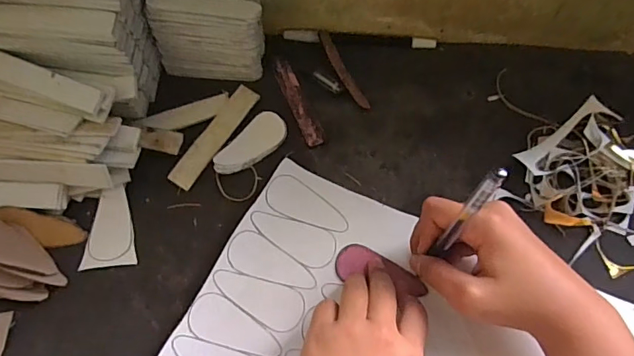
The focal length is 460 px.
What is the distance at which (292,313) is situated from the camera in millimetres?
342

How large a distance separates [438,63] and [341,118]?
112mm

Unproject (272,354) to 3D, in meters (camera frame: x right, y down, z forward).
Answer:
(-0.032, 0.127, 0.328)

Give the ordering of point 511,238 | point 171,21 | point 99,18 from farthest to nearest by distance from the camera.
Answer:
point 171,21 → point 99,18 → point 511,238

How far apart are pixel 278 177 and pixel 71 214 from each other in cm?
16.9

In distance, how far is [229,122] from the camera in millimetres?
403

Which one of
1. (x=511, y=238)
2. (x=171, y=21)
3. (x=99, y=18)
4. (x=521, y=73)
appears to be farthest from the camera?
(x=521, y=73)

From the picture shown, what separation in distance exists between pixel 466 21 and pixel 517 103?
90mm

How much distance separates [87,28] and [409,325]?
0.314 m

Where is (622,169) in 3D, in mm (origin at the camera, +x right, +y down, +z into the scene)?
(257, -8, 384)

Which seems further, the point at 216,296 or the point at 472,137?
the point at 472,137

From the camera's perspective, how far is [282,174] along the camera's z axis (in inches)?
15.07

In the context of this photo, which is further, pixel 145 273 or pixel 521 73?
pixel 521 73

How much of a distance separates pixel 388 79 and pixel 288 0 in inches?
4.57

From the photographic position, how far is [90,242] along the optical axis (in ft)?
1.186

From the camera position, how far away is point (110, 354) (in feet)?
1.076

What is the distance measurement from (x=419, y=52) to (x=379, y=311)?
10.44 inches

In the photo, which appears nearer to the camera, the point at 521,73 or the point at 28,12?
the point at 28,12

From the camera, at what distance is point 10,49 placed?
0.365 metres

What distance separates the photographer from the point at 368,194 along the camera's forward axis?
15.12 inches

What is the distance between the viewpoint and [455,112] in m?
0.415

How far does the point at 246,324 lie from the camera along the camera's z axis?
13.24 inches

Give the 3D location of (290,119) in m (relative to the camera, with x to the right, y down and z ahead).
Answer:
(-0.024, -0.053, 0.411)
